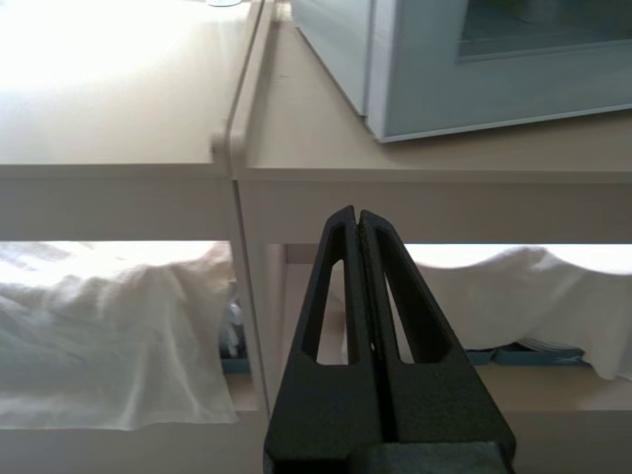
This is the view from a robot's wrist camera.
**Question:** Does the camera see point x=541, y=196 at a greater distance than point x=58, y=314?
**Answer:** no

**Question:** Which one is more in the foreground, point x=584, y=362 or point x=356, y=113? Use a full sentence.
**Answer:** Between point x=584, y=362 and point x=356, y=113, the one more in the foreground is point x=356, y=113.

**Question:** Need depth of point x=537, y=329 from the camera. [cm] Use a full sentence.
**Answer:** Seen from the camera, point x=537, y=329 lies at a depth of 75.9 cm.

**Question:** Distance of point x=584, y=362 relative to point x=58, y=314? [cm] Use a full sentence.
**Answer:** The segment joining point x=58, y=314 and point x=584, y=362 has a length of 89.5 cm.

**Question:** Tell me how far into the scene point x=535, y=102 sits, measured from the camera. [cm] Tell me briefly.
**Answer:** The camera sees point x=535, y=102 at a depth of 44.8 cm.

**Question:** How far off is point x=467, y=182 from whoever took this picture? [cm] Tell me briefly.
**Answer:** The scene depth at point x=467, y=182 is 43.6 cm.

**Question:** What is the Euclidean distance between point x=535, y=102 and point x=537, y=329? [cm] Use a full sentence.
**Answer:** A straight line from point x=535, y=102 to point x=537, y=329 would be 44.6 cm long.

